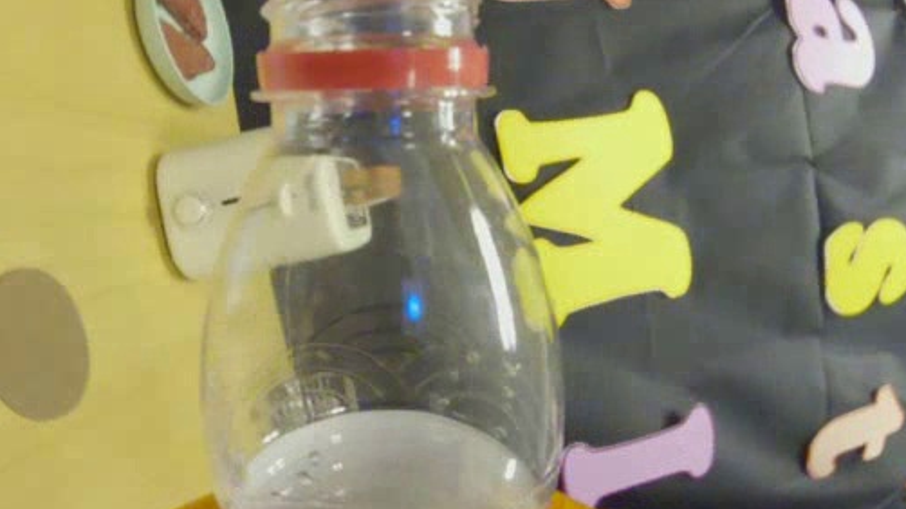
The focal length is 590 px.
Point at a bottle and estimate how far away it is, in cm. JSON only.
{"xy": [383, 379], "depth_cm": 8.4}
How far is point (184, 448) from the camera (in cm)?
48.4
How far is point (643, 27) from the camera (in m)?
0.833
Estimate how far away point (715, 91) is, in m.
0.851
